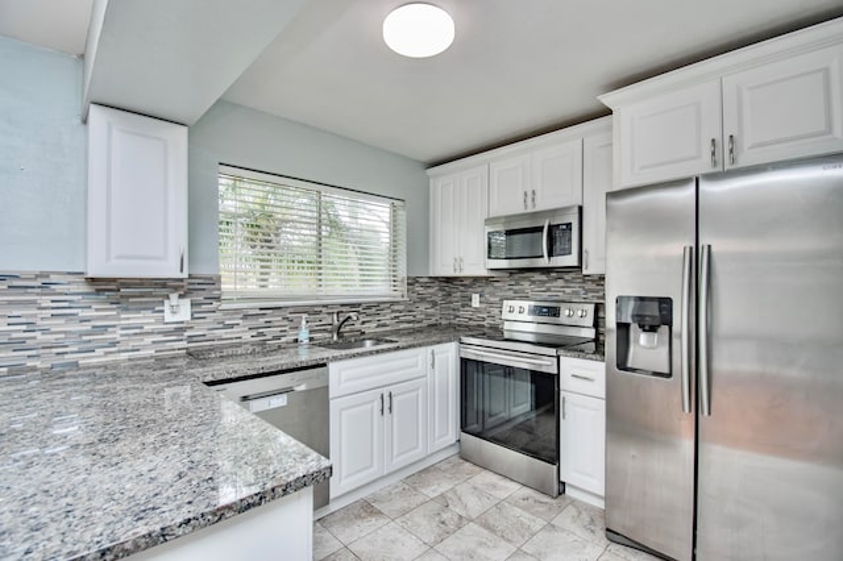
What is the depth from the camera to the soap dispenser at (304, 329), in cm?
267.8
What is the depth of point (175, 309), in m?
2.209
